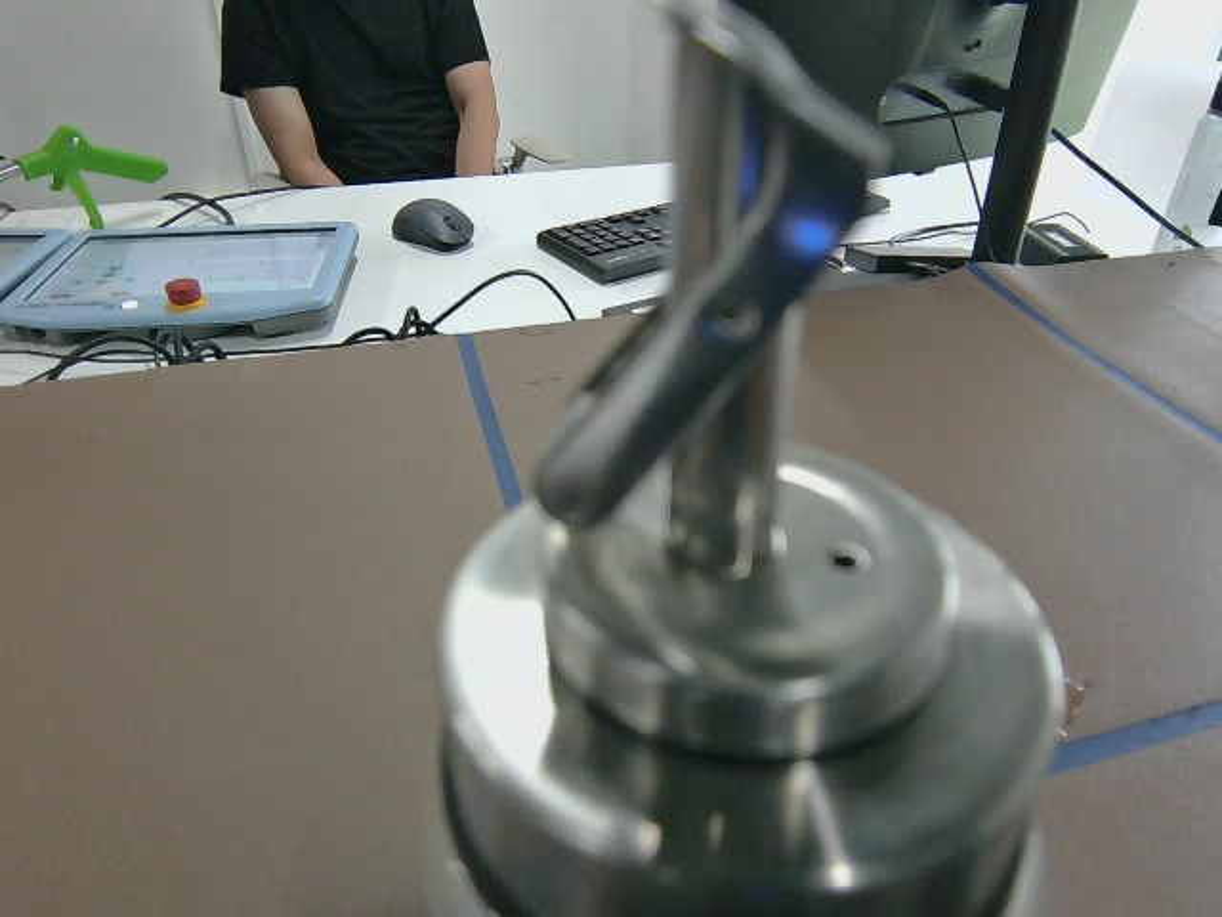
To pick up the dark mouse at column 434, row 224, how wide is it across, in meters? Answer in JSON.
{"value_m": 0.094}
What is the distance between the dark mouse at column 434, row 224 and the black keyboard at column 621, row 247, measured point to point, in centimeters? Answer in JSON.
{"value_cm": 22.1}
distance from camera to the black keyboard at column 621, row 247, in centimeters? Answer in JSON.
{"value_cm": 96.4}
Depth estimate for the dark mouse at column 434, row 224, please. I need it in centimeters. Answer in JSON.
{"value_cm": 100.8}
